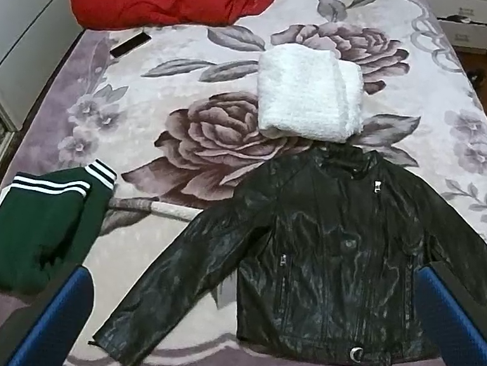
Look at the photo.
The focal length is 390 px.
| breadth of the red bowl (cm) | no red bowl in view |
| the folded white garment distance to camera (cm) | 95 |
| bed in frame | yes |
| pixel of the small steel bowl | not in this picture |
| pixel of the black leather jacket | (331,259) |
